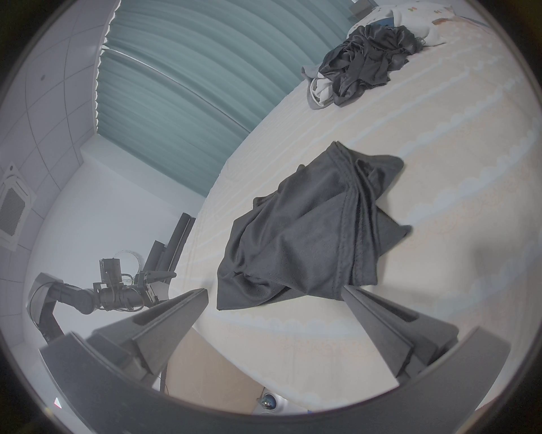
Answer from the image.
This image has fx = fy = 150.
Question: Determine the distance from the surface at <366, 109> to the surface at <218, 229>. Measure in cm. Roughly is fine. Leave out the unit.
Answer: 53

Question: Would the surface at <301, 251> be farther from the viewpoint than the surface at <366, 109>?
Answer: no

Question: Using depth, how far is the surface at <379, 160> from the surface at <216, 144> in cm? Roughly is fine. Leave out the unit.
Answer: 202

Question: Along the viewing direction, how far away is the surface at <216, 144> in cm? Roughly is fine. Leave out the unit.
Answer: 174

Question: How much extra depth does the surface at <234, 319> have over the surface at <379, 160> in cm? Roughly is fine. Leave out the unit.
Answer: 8

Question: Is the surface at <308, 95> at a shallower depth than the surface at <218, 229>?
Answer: yes

